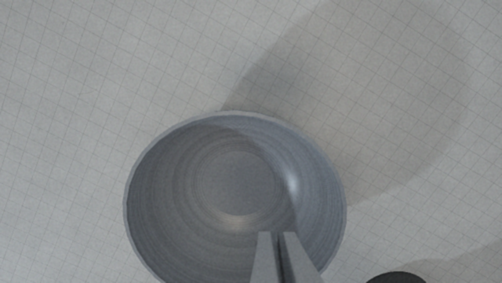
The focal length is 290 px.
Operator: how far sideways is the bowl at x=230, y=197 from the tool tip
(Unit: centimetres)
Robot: Left by 3.0 cm.
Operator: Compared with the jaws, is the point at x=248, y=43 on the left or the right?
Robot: Left.
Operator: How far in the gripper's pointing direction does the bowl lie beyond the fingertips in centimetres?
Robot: About 16.4 cm.
